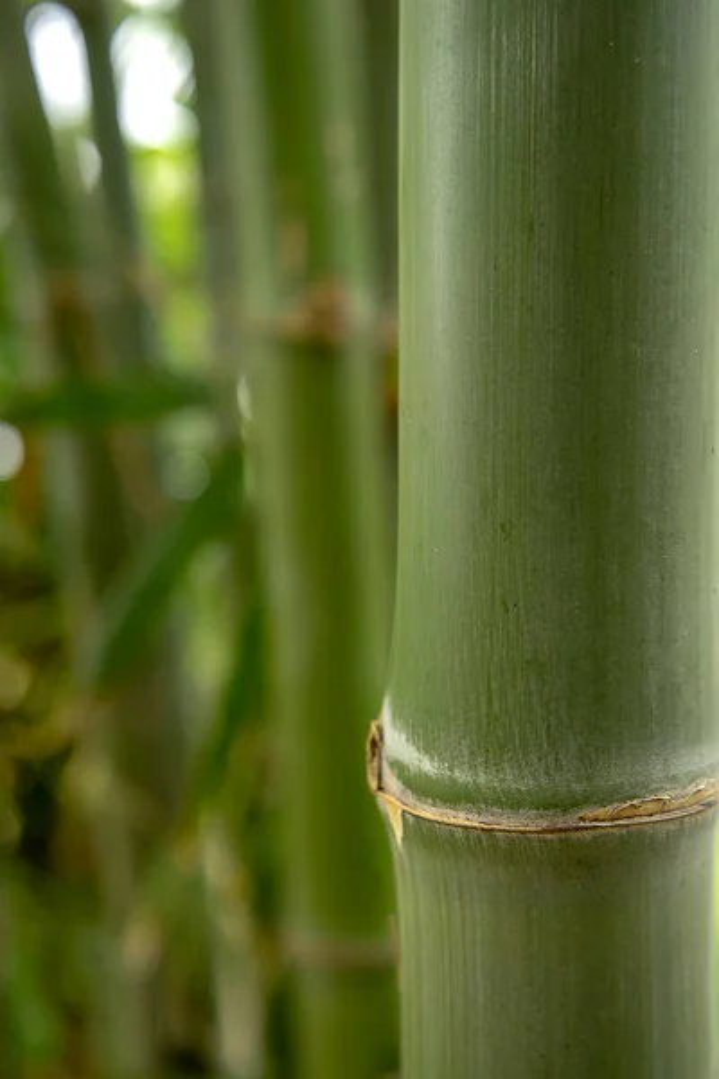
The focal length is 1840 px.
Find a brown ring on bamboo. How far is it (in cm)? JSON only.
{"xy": [324, 321], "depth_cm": 83.5}
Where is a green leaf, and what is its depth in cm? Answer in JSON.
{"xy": [160, 574], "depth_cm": 101.9}
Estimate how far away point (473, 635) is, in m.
0.60
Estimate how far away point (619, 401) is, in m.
0.58
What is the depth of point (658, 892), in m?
0.61
